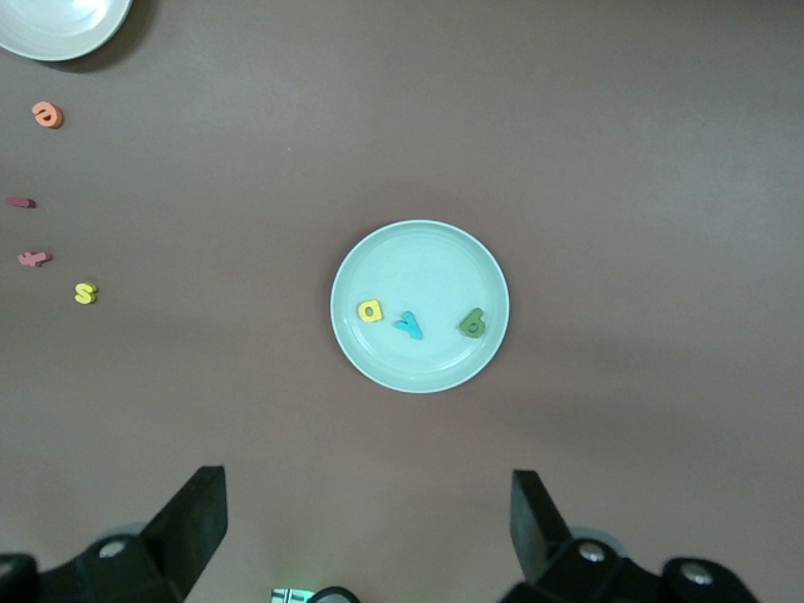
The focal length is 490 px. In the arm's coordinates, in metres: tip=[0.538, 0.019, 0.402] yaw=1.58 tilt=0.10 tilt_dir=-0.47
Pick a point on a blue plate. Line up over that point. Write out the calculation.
Blue plate: at (434, 279)
Where the gripper would land: (407, 285)
Error right in the image ≈ 0.030 m
Error up in the image ≈ 0.007 m
Image right, in the arm's axes = (cos(yaw), sin(yaw)) = (cos(1.58), sin(1.58)) = (-0.009, 1.000)
Image up, in the arm's axes = (-sin(yaw), cos(yaw)) = (-1.000, -0.009)
Move = error right · image right + error up · image up = 0.030 · (-0.009, 1.000) + 0.007 · (-1.000, -0.009) = (-0.007, 0.030) m
New position = tip + move = (0.538, 0.019) + (-0.007, 0.030) = (0.531, 0.049) m
Distance to move = √((-0.007)² + 0.030²) = 0.031 m
Lined up before the move (within 0.02 m)? 0.031 ≥ 0.02, so no
